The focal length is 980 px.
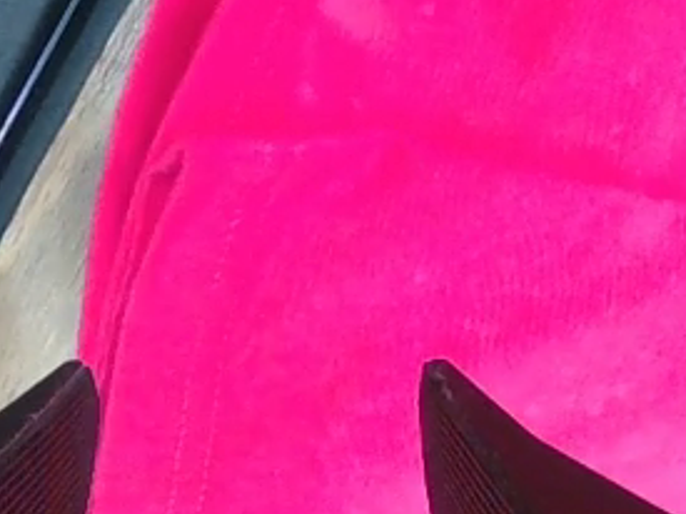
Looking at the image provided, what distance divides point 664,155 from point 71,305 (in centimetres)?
11.5

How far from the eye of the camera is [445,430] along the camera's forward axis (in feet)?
0.423

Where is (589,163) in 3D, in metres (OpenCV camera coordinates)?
(0.045, -0.017, 0.182)

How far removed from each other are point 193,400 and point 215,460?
0.014 meters

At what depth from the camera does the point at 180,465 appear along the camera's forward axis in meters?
0.194

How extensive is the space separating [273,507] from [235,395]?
26 millimetres

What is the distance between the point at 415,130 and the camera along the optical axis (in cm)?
17.8

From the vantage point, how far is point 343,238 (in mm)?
184

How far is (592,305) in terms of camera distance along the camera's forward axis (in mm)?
190

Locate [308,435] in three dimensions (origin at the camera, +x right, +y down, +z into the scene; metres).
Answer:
(-0.007, 0.036, 0.196)

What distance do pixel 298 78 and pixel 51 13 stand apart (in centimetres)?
4.6

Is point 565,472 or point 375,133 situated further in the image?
point 375,133

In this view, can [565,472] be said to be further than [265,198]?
No

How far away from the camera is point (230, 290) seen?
0.607 ft

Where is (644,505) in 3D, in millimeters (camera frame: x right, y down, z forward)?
(28, 23, 93)

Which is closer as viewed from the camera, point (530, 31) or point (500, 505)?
point (500, 505)

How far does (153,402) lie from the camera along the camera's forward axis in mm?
189

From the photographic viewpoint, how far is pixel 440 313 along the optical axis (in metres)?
0.189

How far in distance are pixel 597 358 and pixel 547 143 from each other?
44 mm

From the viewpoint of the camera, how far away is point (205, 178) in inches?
6.92
